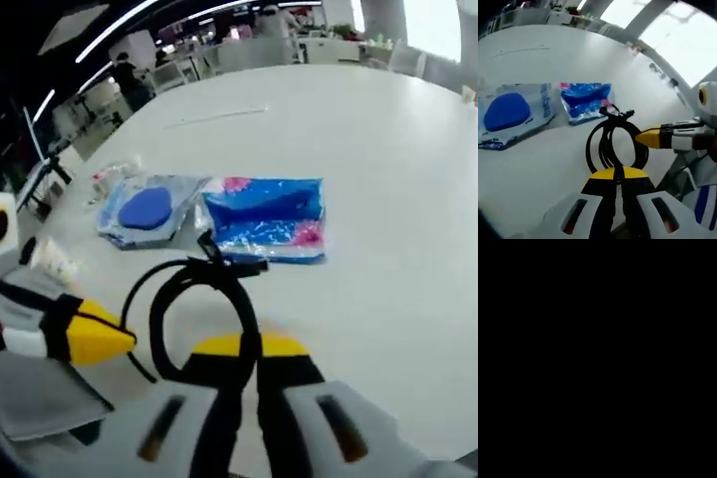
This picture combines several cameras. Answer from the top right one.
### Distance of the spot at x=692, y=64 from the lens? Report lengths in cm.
114 centimetres

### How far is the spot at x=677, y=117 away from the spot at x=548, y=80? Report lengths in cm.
66 centimetres

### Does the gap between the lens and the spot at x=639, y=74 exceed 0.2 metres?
Yes

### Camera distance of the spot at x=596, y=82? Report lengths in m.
0.29 metres

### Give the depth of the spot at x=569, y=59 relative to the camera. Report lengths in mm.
332 millimetres

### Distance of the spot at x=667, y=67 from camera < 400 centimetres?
Yes

